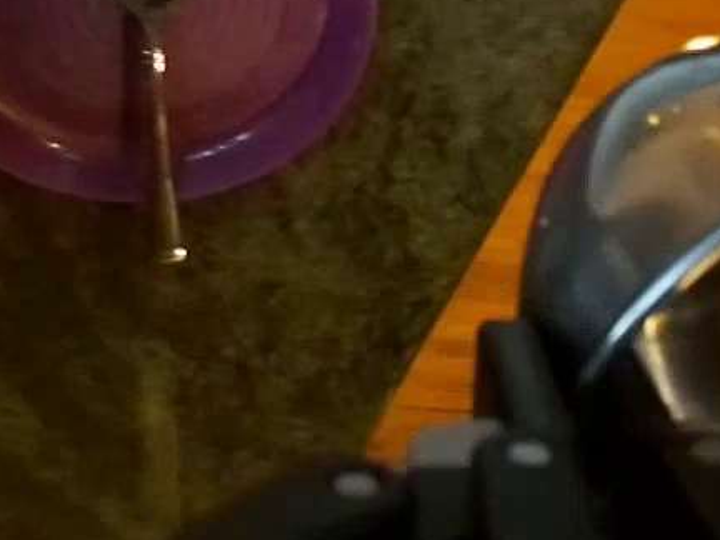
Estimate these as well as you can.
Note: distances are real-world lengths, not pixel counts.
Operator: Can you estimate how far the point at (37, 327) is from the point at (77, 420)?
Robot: Best guess: 7.6 cm.
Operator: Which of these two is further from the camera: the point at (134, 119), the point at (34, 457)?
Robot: The point at (34, 457) is deeper.
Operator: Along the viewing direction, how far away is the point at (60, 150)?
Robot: I'd estimate 52.3 cm.
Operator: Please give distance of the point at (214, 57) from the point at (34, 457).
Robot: Just about 28.4 cm.
